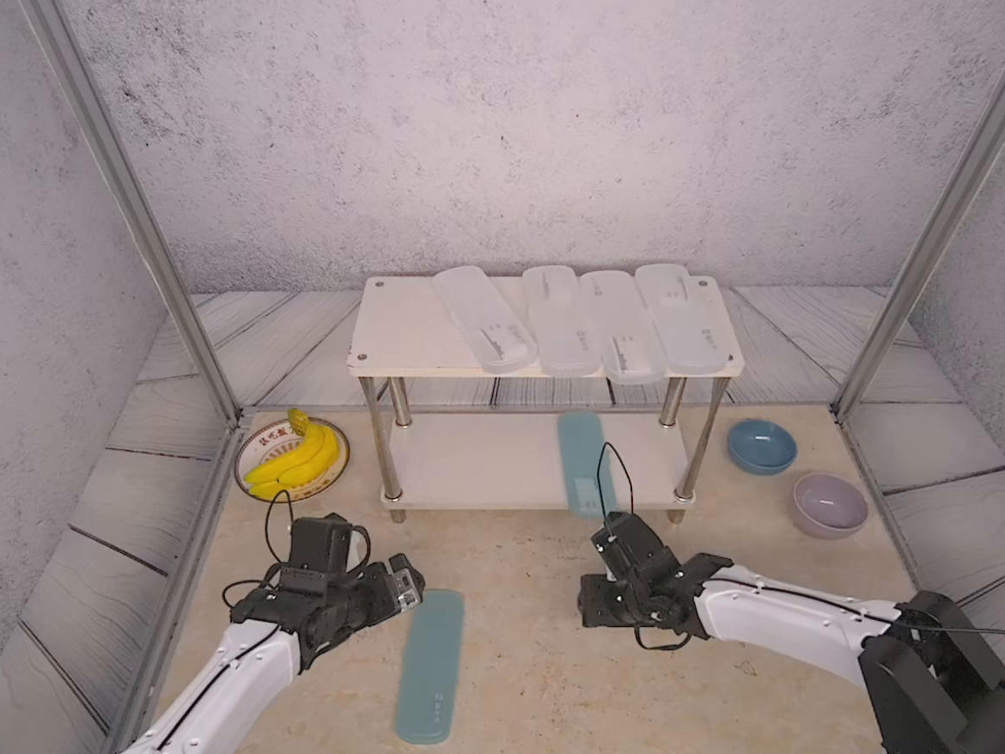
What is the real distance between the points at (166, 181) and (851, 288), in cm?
108.6
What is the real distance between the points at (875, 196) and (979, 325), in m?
0.24
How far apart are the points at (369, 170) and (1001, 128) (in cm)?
85.4
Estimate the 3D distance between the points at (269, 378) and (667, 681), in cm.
87.5
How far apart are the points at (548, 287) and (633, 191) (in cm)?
21.8
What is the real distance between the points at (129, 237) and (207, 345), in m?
0.23
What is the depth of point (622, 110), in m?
0.87
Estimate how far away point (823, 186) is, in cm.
95.1
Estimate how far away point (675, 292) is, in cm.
87.3
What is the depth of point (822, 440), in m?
1.19
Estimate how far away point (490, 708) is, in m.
0.88
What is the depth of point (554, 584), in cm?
100.1
